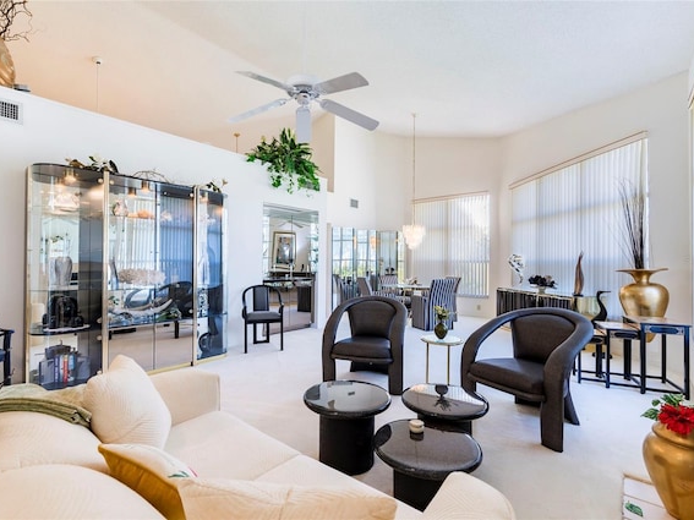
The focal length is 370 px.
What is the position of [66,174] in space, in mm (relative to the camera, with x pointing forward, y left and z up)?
(3619, 2838, 867)

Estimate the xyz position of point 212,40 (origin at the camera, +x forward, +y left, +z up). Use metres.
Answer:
(4.90, 1.83, 2.97)

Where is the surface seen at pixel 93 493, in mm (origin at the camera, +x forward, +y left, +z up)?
(847, 599, -551)

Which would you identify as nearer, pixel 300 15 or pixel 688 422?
pixel 688 422

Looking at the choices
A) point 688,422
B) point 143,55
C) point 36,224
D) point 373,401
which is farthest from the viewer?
point 143,55

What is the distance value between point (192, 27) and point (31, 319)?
3870 millimetres

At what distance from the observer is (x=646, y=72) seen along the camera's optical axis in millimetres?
4933

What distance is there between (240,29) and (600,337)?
18.5 feet

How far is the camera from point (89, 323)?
3772 mm

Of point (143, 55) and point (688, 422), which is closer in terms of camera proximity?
point (688, 422)

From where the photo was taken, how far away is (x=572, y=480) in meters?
2.23

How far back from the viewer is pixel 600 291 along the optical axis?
5.14 meters

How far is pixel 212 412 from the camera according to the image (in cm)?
210

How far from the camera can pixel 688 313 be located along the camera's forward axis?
454 centimetres

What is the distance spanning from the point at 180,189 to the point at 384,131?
585 cm

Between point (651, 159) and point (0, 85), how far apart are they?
7.51m

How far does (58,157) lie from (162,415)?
3608mm

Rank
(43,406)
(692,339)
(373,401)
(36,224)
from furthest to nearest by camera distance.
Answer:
(692,339) > (36,224) > (373,401) > (43,406)

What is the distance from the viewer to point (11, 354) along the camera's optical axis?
11.4 ft

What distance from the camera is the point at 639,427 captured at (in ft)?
9.76

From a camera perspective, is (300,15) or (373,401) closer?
(373,401)

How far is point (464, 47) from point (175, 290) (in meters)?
4.74

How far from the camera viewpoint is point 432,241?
30.4ft
